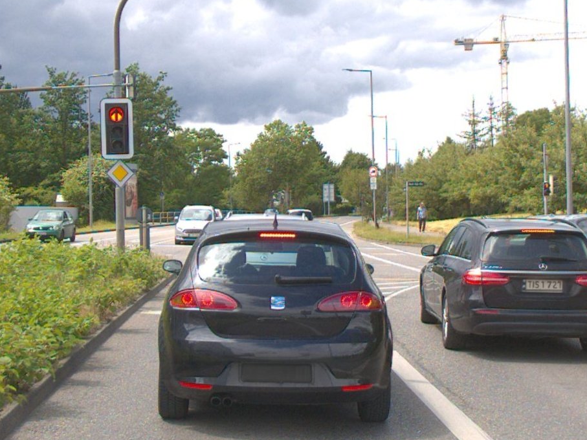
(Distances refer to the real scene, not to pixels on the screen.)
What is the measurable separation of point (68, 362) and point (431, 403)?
3295 millimetres

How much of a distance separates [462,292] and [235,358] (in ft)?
16.0

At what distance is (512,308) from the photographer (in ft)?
35.9

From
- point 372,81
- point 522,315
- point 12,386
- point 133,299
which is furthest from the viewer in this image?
point 372,81

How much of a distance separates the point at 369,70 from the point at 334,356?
207 feet

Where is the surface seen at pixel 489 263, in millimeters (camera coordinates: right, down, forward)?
(2078, 438, 11161)

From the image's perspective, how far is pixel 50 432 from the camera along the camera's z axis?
23.6 feet

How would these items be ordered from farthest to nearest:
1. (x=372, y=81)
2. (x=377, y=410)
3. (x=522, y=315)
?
1. (x=372, y=81)
2. (x=522, y=315)
3. (x=377, y=410)

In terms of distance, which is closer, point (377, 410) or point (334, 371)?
point (334, 371)

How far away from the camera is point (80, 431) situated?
716 cm

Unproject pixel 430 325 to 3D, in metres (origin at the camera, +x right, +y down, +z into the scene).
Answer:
(1.91, 1.40, 14.67)

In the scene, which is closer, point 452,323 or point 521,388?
point 521,388

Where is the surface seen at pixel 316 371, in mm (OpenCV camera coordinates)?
(157, 992, 7175)

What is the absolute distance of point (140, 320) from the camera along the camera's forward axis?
1449 cm

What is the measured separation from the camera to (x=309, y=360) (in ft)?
23.5

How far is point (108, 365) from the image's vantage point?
10331 mm

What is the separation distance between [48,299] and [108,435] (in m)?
3.89

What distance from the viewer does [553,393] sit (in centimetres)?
908

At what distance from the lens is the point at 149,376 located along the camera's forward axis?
9.75 meters

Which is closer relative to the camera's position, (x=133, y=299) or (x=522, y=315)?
(x=522, y=315)

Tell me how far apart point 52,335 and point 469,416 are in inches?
129

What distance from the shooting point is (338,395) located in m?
7.20

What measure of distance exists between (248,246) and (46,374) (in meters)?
2.03
